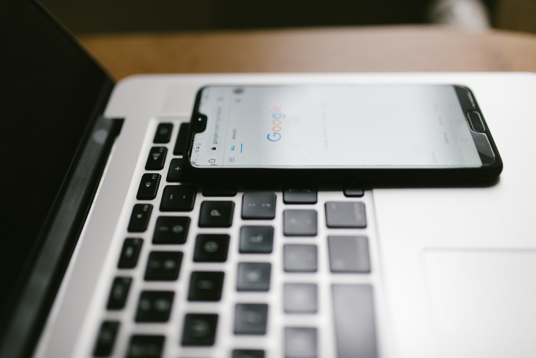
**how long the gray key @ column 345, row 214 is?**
1.8cm.

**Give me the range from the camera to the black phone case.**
19.0cm.

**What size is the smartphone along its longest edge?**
15.2cm.

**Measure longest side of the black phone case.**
15.0cm.

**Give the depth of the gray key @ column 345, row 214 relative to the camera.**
18.3cm.

